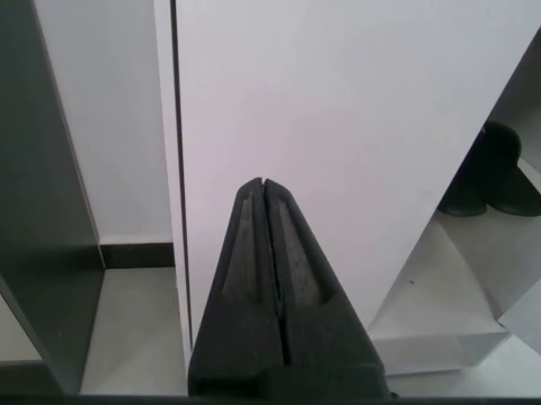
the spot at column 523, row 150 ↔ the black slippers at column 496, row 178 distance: 11.8 cm
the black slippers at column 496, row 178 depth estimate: 47.0 cm
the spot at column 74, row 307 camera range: 51.6 cm
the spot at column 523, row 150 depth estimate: 54.6 cm
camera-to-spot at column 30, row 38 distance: 38.7 cm
